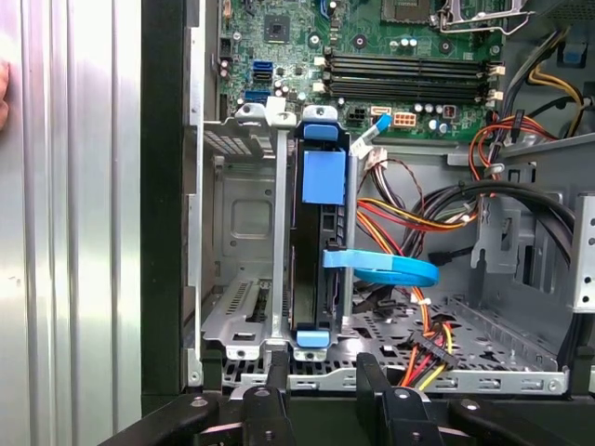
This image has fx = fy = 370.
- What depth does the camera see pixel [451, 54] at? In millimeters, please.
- 318 mm
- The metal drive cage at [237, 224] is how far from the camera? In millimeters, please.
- 340 mm
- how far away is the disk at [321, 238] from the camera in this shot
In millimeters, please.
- 191 mm
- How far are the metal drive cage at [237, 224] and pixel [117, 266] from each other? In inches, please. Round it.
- 5 in
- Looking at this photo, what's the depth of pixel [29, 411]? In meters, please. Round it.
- 0.35 m
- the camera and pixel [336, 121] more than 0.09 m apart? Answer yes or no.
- yes
